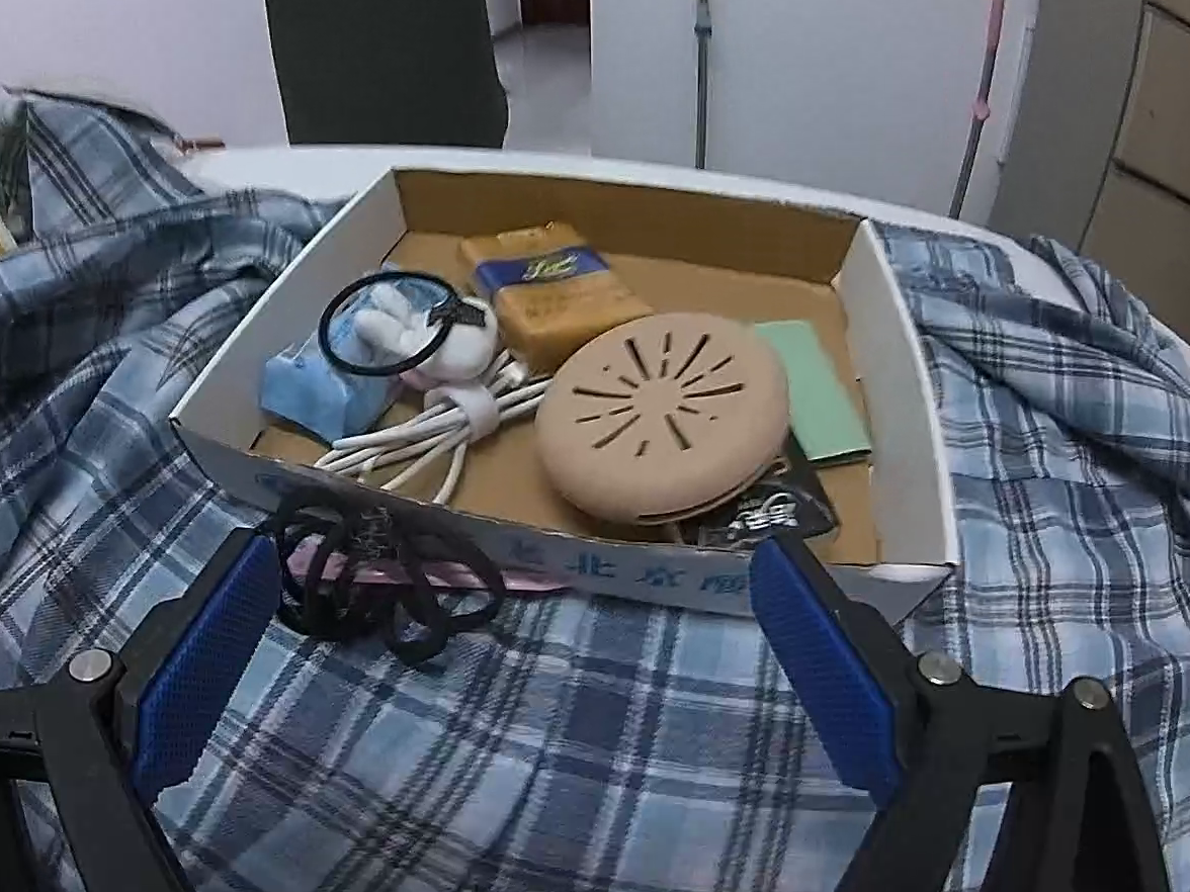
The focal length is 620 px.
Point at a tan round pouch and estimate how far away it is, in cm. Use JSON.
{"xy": [660, 417], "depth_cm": 18.2}
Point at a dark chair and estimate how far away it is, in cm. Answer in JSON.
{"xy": [380, 30], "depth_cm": 89.5}
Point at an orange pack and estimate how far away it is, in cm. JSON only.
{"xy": [559, 285], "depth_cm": 24.4}
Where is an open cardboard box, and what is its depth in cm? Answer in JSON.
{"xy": [906, 354], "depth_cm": 19.1}
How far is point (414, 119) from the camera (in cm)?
103.5
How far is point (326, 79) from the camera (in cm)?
95.2
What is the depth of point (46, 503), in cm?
20.5
